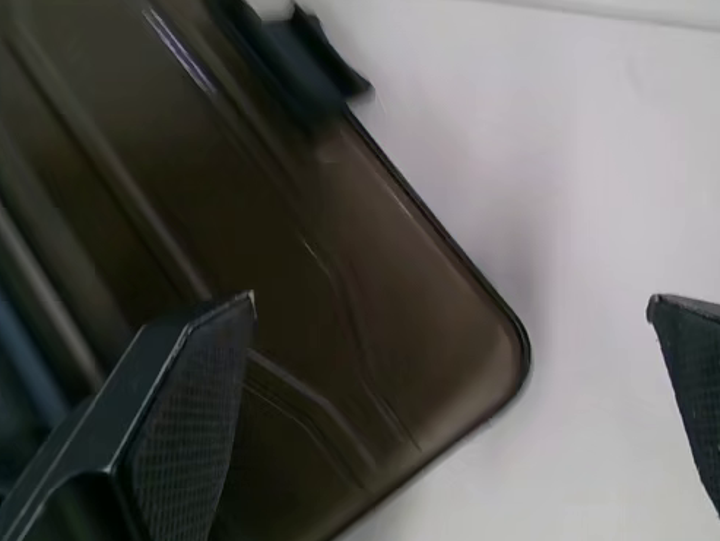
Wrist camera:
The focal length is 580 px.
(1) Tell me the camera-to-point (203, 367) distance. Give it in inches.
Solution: 3.0 inches
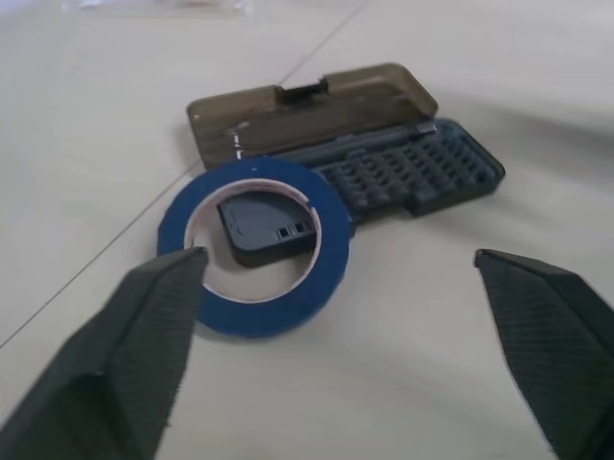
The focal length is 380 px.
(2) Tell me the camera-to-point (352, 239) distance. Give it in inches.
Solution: 9.8 inches
